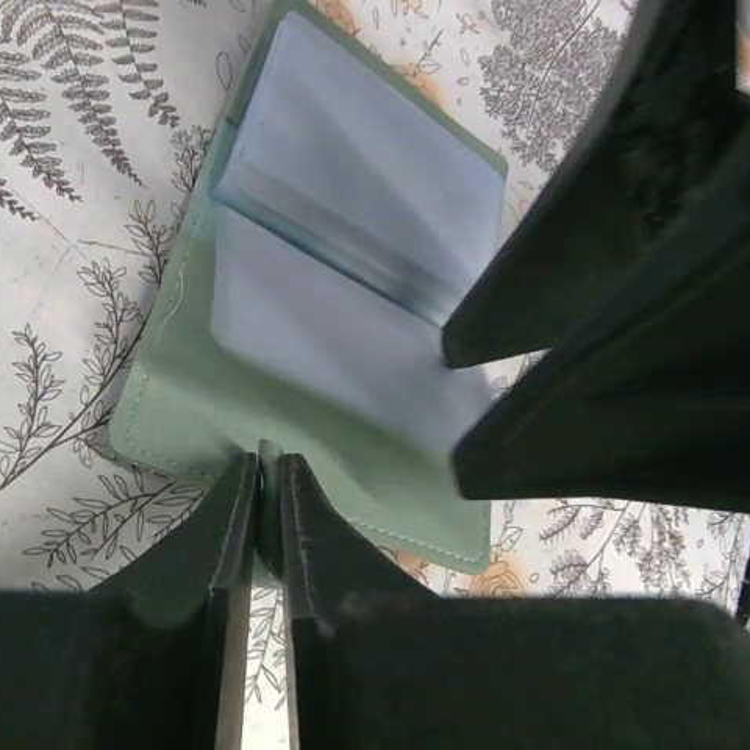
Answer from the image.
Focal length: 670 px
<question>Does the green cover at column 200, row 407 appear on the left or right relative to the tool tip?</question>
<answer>left</answer>
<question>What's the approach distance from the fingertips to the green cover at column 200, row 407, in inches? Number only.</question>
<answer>0.7</answer>
